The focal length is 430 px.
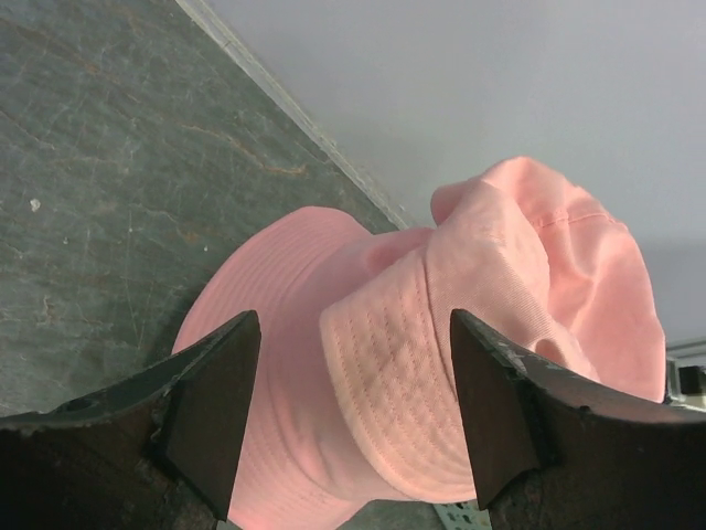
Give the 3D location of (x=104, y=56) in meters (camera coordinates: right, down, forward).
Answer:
(-0.251, -0.204, 0.418)

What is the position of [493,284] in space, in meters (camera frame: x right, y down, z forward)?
(0.054, 0.008, 0.173)

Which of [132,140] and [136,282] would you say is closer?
[136,282]

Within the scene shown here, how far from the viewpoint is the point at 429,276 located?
18.3 centimetres

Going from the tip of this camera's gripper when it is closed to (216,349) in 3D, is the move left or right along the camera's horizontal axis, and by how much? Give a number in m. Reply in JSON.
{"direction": "left", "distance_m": 0.033}

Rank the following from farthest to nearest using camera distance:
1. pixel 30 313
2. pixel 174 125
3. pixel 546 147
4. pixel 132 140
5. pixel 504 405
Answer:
pixel 546 147, pixel 174 125, pixel 132 140, pixel 30 313, pixel 504 405

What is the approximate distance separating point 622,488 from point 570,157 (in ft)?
2.00

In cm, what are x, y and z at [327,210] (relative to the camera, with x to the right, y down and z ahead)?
(-2.8, -4.7, 37.6)

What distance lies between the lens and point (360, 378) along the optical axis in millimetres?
188

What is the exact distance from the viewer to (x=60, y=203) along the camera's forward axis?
13.57 inches

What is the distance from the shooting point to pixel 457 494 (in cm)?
22.9

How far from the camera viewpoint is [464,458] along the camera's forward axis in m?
0.21

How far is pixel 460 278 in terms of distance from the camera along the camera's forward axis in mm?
179

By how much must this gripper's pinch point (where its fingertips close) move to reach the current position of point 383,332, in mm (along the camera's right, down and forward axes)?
(13, 10, 37)

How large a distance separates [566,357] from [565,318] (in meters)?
0.08

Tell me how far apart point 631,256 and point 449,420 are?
0.16 m

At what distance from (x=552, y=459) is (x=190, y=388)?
0.227 feet

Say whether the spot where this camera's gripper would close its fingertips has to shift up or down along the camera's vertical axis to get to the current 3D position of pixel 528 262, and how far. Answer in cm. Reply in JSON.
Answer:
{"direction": "up", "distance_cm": 2.0}

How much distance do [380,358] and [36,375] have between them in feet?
0.85

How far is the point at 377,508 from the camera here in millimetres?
484

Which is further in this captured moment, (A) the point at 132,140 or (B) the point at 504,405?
(A) the point at 132,140

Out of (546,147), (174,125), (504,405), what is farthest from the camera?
(546,147)

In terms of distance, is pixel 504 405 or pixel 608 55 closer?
pixel 504 405

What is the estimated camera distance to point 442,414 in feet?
0.63

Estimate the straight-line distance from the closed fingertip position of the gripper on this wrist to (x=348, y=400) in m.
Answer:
0.06

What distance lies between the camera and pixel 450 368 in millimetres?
183

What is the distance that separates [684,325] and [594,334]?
750mm
